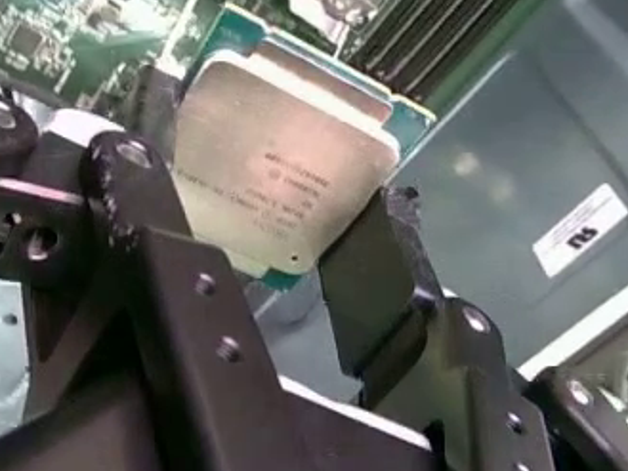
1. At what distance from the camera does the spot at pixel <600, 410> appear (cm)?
11.9 cm
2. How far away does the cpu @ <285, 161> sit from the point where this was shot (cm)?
14.5 cm
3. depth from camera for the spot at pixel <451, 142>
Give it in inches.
12.7 in
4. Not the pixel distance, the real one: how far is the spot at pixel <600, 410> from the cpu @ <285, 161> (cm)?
6.7 cm
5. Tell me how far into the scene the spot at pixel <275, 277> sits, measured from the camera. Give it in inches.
6.4 in
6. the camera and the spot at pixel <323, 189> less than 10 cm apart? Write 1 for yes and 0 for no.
0
